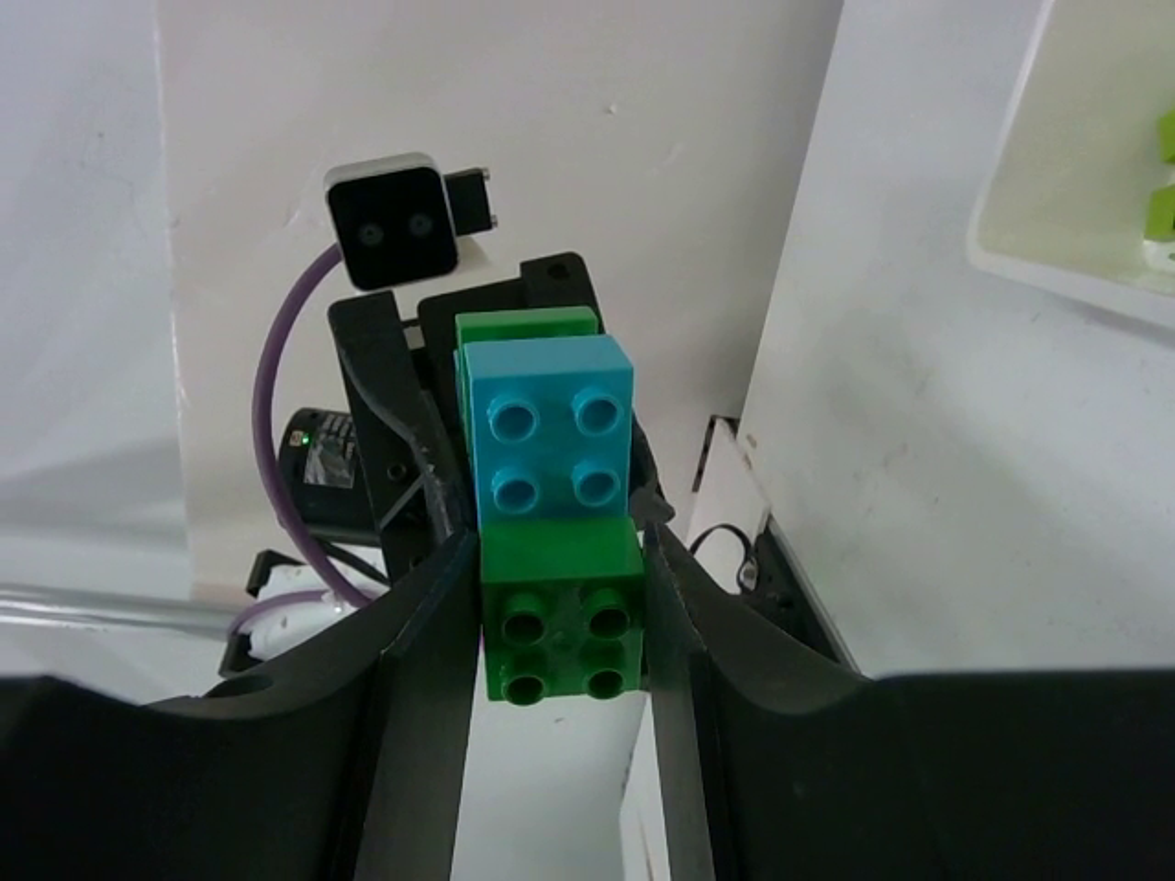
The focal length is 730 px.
1. Is the cyan brick at column 548, row 399 thinner than 0.65 inches in width? Reply YES or NO.
NO
2. in the photo, does the green brick at column 560, row 579 have to go down or up to get to the cyan brick at column 548, row 399?
up
